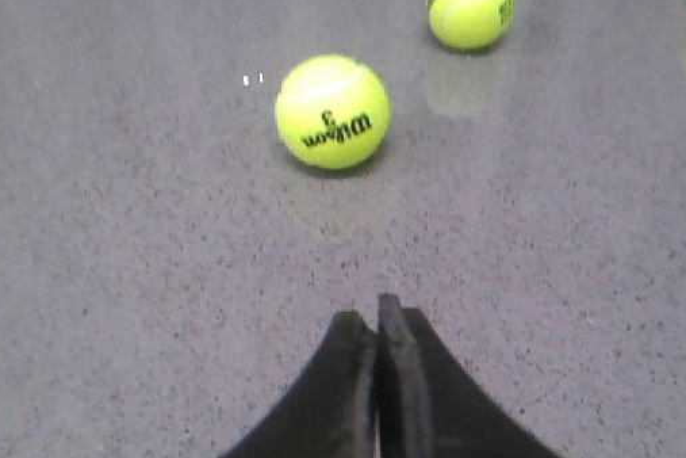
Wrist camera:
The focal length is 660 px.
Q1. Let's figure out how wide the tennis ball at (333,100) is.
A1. 6.7 centimeters

